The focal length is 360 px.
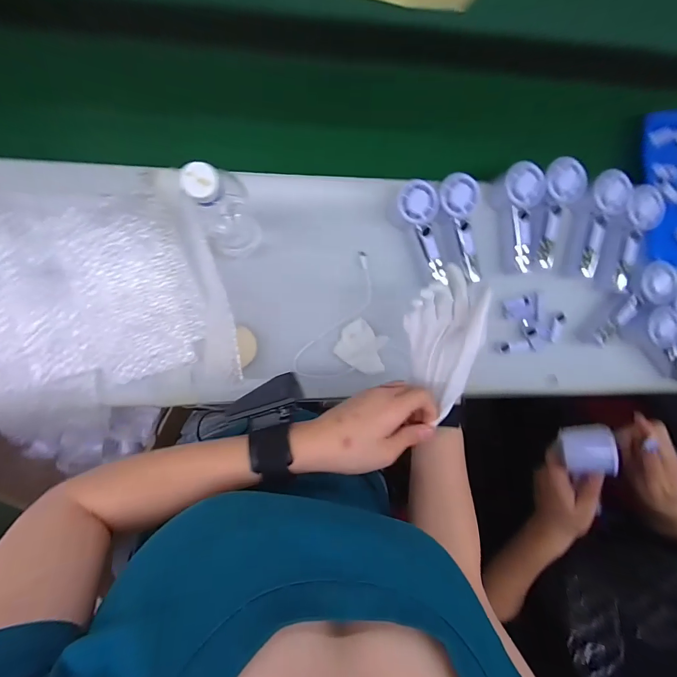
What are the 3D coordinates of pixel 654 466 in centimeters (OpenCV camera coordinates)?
(42.6, 17.3, 48.7)

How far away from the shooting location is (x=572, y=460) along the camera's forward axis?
0.480m

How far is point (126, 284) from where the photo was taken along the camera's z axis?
48.9cm

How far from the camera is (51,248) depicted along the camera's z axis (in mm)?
475

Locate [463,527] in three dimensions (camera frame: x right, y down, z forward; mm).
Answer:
(123, 186, 355)

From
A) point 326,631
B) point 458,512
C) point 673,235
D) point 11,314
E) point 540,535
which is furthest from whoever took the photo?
point 673,235

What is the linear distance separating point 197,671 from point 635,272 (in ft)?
2.301

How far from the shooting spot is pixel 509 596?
1.805ft

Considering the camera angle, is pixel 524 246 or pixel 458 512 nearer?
pixel 458 512

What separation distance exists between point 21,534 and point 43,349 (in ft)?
1.055

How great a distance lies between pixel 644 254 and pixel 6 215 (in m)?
0.908

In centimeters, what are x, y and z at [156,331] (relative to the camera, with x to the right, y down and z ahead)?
(-25.4, -1.0, 50.5)

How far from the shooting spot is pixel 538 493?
1.806 feet

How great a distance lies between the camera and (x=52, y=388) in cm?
49.7

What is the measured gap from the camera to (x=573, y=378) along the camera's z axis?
0.592 metres

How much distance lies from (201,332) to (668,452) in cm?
65.9

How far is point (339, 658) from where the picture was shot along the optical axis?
0.173 meters

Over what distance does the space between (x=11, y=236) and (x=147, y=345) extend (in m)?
0.215

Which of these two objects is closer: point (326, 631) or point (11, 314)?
point (326, 631)

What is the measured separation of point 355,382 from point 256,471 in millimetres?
285

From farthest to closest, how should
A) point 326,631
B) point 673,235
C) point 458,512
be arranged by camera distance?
point 673,235 > point 458,512 > point 326,631

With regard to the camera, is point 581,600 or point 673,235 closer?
point 581,600

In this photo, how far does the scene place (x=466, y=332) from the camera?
1.238 feet
